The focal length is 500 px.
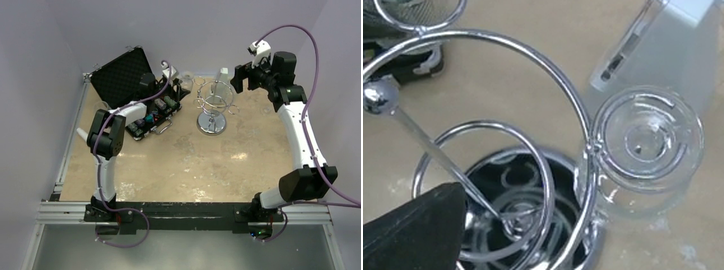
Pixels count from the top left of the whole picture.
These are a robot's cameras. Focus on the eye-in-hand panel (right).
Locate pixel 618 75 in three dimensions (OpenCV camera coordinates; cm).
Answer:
(6.0, -4.7, 39.1)

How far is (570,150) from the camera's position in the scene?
1.603 feet

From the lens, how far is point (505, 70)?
521mm

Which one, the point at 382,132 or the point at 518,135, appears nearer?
the point at 518,135

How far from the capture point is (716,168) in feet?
1.546

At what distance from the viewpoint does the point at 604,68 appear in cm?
43.7

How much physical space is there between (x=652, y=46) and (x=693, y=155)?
4.79 inches

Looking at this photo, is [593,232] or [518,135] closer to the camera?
[518,135]

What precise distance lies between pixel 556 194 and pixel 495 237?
0.065 m

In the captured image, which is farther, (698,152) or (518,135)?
(518,135)

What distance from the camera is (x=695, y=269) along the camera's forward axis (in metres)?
0.445

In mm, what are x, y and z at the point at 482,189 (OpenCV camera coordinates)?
(-54, 49, 465)

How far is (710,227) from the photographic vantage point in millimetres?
455

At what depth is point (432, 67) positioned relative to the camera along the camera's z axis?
49.8cm

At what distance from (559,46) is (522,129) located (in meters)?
0.097

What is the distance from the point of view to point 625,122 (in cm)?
24.8

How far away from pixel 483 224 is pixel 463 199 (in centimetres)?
30.7
